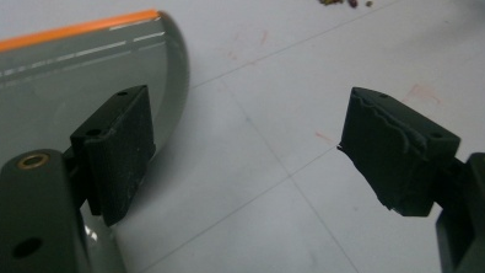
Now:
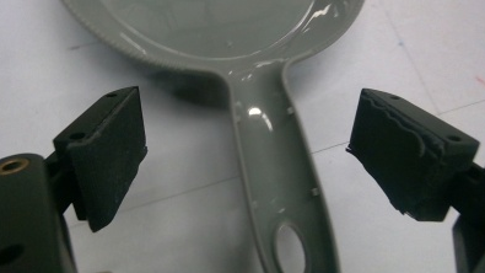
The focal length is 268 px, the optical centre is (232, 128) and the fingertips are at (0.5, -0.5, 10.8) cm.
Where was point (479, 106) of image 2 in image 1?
[322, 159]
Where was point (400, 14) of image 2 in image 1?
[243, 92]
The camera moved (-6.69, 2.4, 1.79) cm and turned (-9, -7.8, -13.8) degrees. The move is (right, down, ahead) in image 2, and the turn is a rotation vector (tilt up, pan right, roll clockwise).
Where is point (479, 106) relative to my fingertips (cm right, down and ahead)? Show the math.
Match in image 1: (322, 159)
Lens distortion: small
Corrected for the turn = (322, 159) rotated by (9, 7.8, 13.8) degrees = (358, 144)
Shift in x = 358 − 479 = -121 px
Pixels from centre = 358 − 232 = 126 px
Depth = (focal length × move right − pixels from centre × move ahead) / shift = (268 × (-6.69) − 126 × 1.79) / (-121) = (-1792.92 − 225.54) / (-121) = -2018.46 / (-121) = 16.7 cm
Right of the camera ≈ 15.6 cm
Down from the camera ≈ -1.4 cm
From the fingertips = (right, down, depth) − fingertips = (15.6, -1.4, 16.7) − (0.5, -0.5, 10.8) = (15.1, -0.9, 5.9) cm
If I closed now, would that point be between the fingertips? no
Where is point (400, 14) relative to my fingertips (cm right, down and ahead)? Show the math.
Match in image 1: (243, 92)
Lens distortion: small
Corrected for the turn = (243, 92) rotated by (9, 7.8, 13.8) degrees = (295, 56)
Shift in x = 295 − 400 = -105 px
Pixels from centre = 295 − 232 = 63 px
Depth = (focal length × move right − pixels from centre × move ahead) / shift = (268 × (-6.69) − 63 × 1.79) / (-105) = (-1792.92 − 112.77) / (-105) = -1905.69 / (-105) = 18.1 cm
Right of the camera ≈ 11.5 cm
Down from the camera ≈ -7.8 cm
From the fingertips = (right, down, depth) − fingertips = (11.5, -7.8, 18.1) − (0.5, -0.5, 10.8) = (11.0, -7.3, 7.3) cm
If I closed now, would that point be between the fingertips? no
